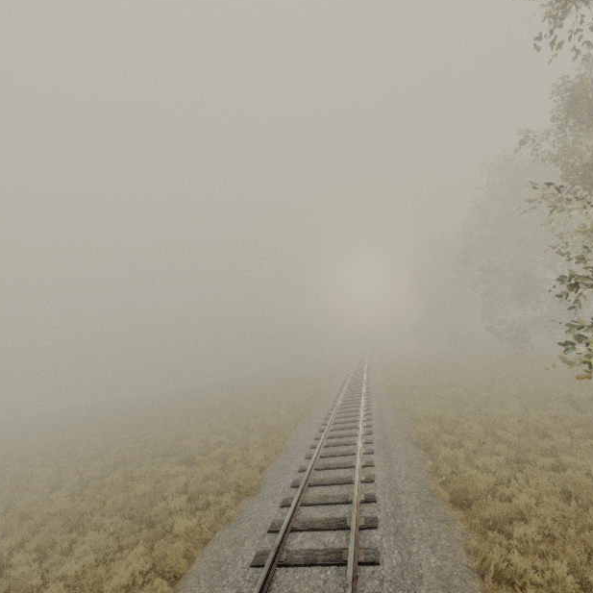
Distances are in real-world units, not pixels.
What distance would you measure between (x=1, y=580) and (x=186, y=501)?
4.72 m

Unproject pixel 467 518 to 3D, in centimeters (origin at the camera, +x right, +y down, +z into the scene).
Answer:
(411, 534, 741)

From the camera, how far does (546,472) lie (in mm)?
8149

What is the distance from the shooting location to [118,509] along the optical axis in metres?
10.2

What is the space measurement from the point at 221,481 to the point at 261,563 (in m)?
5.56

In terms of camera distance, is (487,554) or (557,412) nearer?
(487,554)

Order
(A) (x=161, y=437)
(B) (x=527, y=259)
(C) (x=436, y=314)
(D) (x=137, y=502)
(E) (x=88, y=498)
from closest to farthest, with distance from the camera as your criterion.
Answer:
(D) (x=137, y=502) → (E) (x=88, y=498) → (A) (x=161, y=437) → (B) (x=527, y=259) → (C) (x=436, y=314)

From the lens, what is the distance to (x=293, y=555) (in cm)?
614

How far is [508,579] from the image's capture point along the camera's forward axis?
543 cm

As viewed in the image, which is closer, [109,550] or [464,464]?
[109,550]

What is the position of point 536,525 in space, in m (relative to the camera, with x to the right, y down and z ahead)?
(5.04, 4.81, 6.47)

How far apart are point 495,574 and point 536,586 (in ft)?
2.24

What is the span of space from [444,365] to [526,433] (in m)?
20.7

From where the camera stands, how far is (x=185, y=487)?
11.6 m

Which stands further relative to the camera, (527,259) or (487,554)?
(527,259)

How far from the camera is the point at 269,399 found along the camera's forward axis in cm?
2792

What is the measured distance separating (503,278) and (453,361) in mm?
13286

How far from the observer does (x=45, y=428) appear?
31.5m

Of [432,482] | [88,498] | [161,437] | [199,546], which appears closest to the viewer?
[199,546]

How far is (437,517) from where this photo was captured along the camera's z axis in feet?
23.0

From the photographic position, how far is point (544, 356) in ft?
89.6
